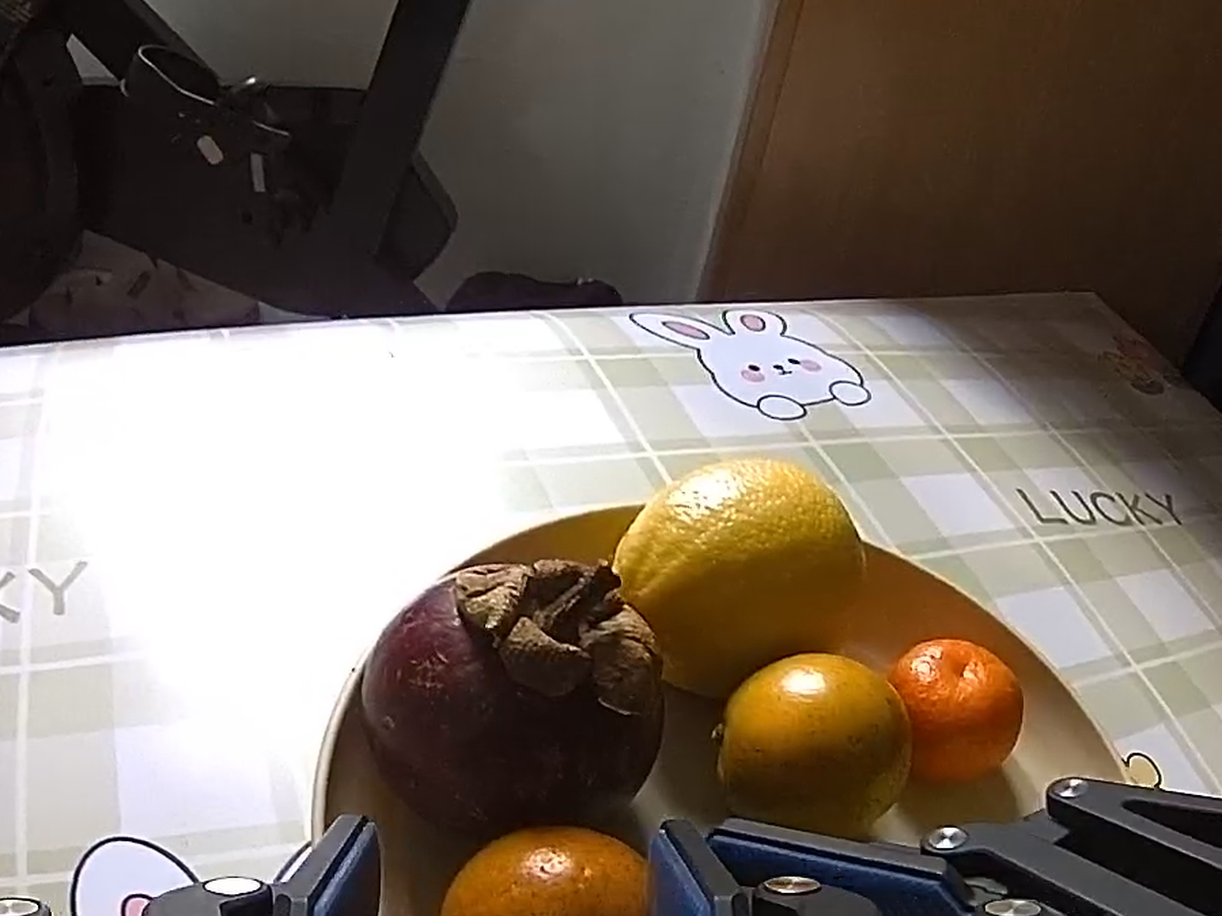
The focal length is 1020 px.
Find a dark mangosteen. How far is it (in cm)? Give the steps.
Pixel: (509, 712)
Opposite edges: (368, 729), (662, 660)
Apparent span = √((662 - 368)² + (729 - 660)²) = 302 px
Real span ≈ 5.8 cm
Depth = focal length · real span / apparent span = 1020 · 5.8 / 302 = 19.6 cm
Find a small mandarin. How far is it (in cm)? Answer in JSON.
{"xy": [958, 712], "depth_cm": 22.6}
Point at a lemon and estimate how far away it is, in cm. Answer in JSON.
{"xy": [738, 567], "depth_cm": 22.3}
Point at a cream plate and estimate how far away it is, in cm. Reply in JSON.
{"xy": [1058, 737], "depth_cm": 23.8}
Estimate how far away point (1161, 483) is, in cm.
37.8
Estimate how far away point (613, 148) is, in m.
1.19
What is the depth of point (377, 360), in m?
0.36
